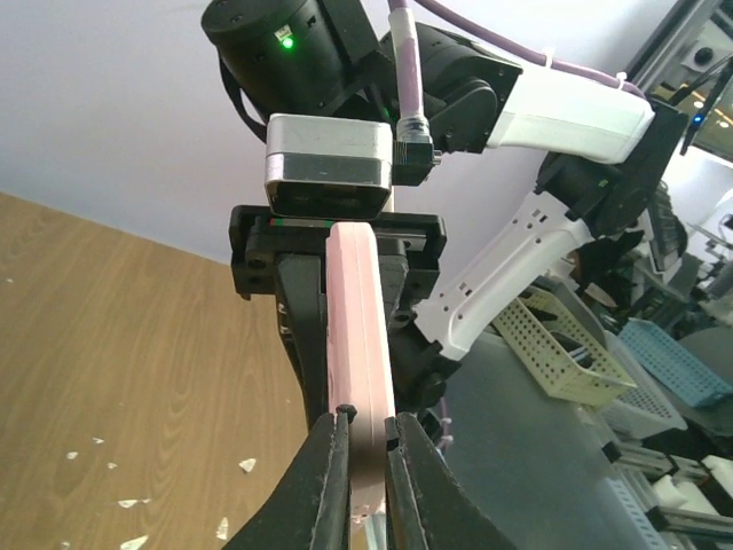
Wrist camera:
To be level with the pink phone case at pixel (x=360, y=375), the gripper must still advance 0.8 cm.
